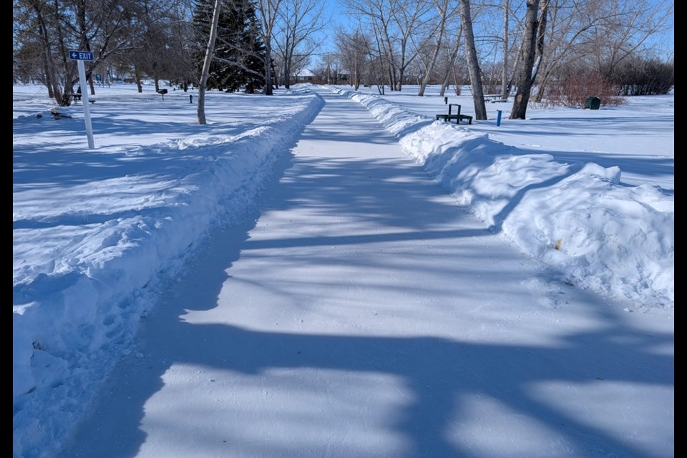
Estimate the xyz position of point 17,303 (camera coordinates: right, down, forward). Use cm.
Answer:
(-212, 48, 268)

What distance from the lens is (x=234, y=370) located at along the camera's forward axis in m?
2.63

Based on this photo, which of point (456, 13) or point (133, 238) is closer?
point (133, 238)

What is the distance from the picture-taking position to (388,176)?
7719mm

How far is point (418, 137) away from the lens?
1085 centimetres

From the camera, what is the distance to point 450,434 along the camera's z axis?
213 centimetres

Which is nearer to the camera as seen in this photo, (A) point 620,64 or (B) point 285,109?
(B) point 285,109

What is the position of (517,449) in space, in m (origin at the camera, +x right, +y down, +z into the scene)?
(0.86, 1.10, 2.04)

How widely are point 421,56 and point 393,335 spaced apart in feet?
168

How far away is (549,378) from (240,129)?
1232 centimetres

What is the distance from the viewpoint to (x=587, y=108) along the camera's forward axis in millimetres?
24484

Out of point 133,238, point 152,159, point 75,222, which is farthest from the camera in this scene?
point 152,159

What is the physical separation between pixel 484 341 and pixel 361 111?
2114 cm

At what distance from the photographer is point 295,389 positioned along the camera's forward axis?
246 centimetres

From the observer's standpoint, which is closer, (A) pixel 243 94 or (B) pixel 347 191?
(B) pixel 347 191

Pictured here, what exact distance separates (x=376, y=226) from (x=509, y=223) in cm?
159

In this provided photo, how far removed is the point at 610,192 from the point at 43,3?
2697cm

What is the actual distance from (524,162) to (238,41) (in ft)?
118

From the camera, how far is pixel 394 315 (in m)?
3.23

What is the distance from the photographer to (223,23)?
36.8 metres

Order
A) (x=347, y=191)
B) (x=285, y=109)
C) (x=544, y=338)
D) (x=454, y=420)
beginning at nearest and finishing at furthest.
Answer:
1. (x=454, y=420)
2. (x=544, y=338)
3. (x=347, y=191)
4. (x=285, y=109)

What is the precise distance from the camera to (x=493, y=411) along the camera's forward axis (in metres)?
2.28

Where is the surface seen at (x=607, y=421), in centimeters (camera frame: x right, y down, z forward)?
(142, 103, 221)
